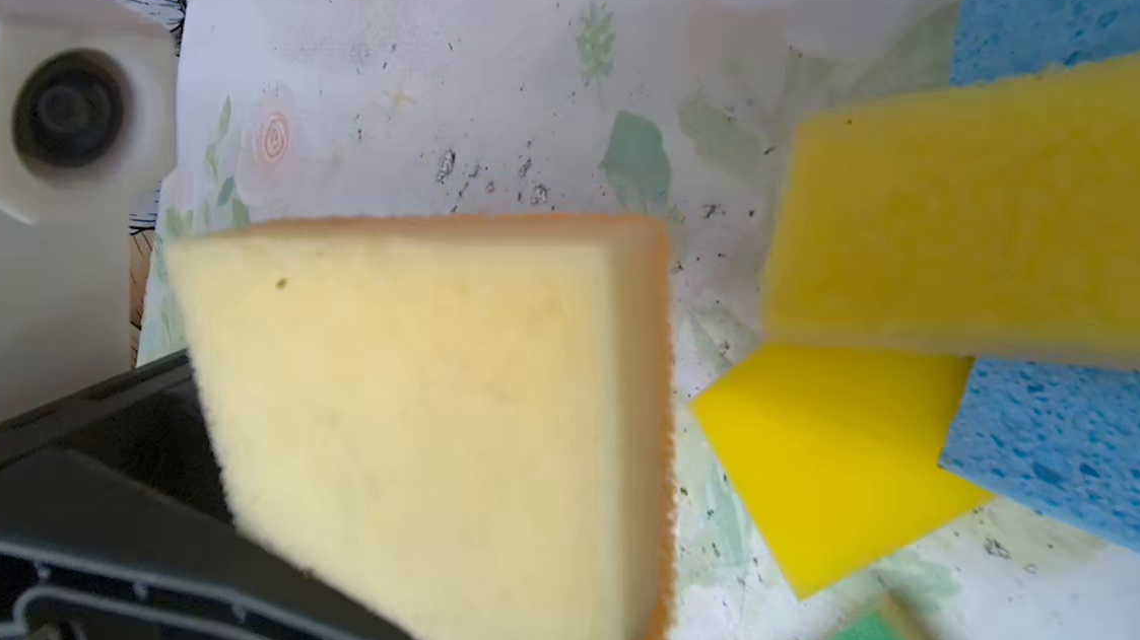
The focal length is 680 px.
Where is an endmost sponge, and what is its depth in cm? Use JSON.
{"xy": [432, 367], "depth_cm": 8.4}
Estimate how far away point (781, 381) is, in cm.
22.3
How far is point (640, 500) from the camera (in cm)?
8.1
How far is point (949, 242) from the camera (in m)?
0.177
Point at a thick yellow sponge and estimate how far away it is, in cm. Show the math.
Position in the image: (1062, 215)
Opposite edges: (1040, 360), (1045, 73)
Size in pixels = sqrt((1045 - 1040)^2 + (360 - 73)^2) = 287 px
Real size: about 6.8 cm
Depth = focal length * real size / size in pixels = 680 * 6.8 / 287 = 16.1 cm
